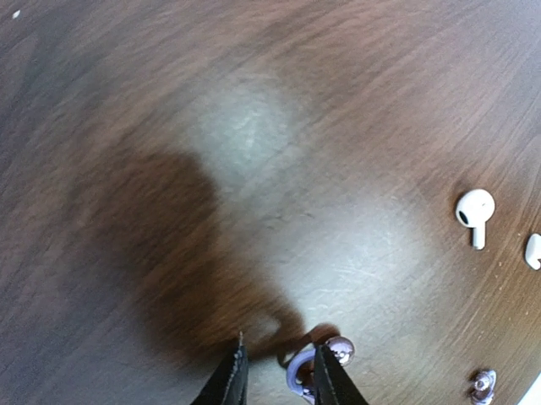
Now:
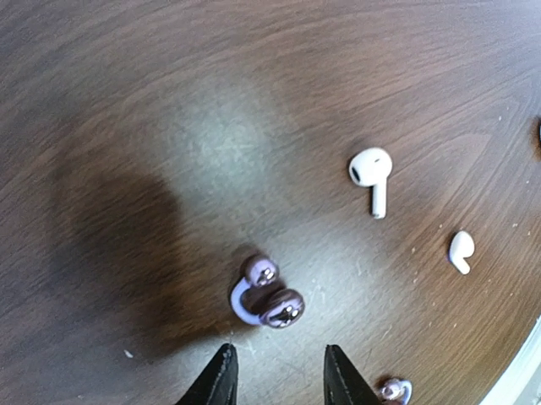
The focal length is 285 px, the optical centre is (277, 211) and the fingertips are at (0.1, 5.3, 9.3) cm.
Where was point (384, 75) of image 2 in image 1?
[472, 101]
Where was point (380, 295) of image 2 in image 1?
[476, 311]
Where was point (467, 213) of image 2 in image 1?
[537, 215]
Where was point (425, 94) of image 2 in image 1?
[503, 110]
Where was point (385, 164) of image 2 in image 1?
[490, 207]
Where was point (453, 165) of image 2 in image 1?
[526, 174]
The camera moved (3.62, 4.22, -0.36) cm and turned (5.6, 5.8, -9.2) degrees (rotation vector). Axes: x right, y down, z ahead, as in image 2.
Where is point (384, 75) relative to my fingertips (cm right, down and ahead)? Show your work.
Match in image 1: (472, 101)
Lens distortion: large, but it has little effect on this depth
Corrected for the turn = (472, 101) rotated by (-5.6, -5.8, 9.2) degrees = (439, 165)
Disparity in y = 165 − 75 = 90 px
Pixels from centre = 165 − 211 = -46 px
Depth = (focal length × move down − pixels from centre × move ahead) ÷ disparity = (285 × 4.22 − (-46) × (-0.36)) ÷ 90 = (1202.7 − 16.56) ÷ 90 = 1186.14 ÷ 90 = 13.2 cm
Right of the camera ≈ 5.6 cm
Down from the camera ≈ -7.2 cm
From the fingertips = (right, down, depth) − fingertips = (5.6, -7.2, 13.2) − (0.1, 5.3, 9.3) = (5.5, -12.5, 3.9) cm
Between the fingers? no
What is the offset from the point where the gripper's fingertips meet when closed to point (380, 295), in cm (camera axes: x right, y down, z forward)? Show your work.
Match in image 1: (476, 311)
Lens distortion: too large to triangulate
Depth by eye ≈ 13.6 cm
Right of the camera ≈ 5.3 cm
Down from the camera ≈ 4.4 cm
From the fingertips = (right, down, depth) − fingertips = (5.3, 4.4, 13.6) − (0.1, 5.3, 9.3) = (5.2, -0.9, 4.3) cm
Between the fingers? no
